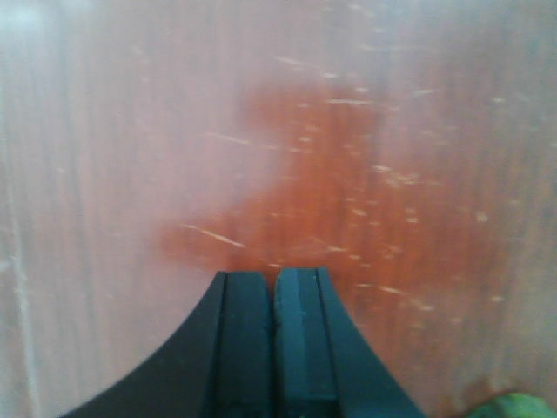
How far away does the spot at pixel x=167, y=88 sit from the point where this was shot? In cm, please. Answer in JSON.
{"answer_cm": 11.6}

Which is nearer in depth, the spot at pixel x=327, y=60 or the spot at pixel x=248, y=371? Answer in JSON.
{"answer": "spot at pixel x=248, y=371"}

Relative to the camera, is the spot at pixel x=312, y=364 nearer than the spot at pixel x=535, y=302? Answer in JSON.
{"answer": true}

